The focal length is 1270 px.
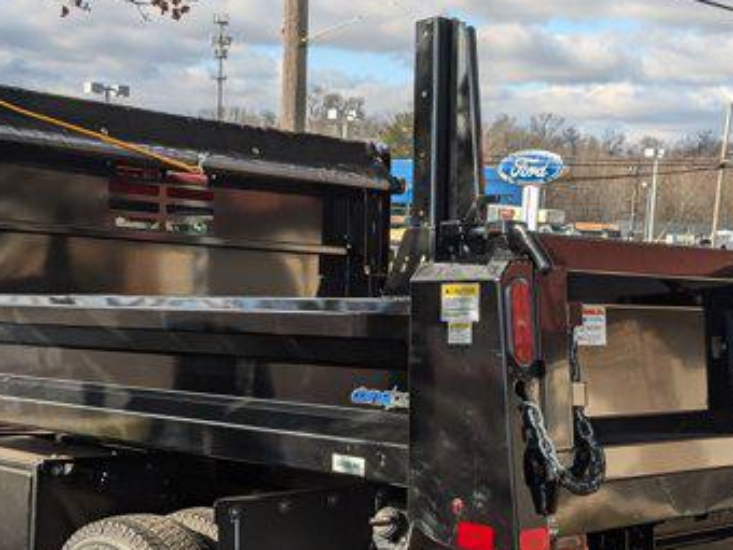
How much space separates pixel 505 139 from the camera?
55712 millimetres

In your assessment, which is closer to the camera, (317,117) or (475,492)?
(475,492)

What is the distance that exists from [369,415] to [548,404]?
1.83 ft

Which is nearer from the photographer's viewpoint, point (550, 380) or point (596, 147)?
point (550, 380)

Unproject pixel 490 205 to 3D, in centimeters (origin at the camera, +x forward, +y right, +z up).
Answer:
(352, 34, 19)

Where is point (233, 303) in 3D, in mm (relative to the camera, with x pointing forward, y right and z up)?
(3861, -405, -86)

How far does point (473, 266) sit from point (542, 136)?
50911 mm

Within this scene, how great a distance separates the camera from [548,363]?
3.21 meters

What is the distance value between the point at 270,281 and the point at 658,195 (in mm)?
74557

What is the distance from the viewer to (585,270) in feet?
10.9

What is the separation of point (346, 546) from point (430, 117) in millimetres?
1383

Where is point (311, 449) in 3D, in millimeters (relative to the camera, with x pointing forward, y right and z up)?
(3612, -158, -501)

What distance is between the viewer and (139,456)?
4.57m

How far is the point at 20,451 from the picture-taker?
4.68m

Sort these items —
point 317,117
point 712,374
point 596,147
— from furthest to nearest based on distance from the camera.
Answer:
point 596,147 > point 317,117 > point 712,374

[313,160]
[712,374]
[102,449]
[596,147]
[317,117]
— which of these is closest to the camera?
[712,374]

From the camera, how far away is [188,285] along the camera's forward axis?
6.14 meters

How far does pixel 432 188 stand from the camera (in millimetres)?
3417

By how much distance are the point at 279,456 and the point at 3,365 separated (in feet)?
5.07

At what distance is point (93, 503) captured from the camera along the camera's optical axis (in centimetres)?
451

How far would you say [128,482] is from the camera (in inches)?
179

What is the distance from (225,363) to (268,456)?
0.37 metres

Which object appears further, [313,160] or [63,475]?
[313,160]
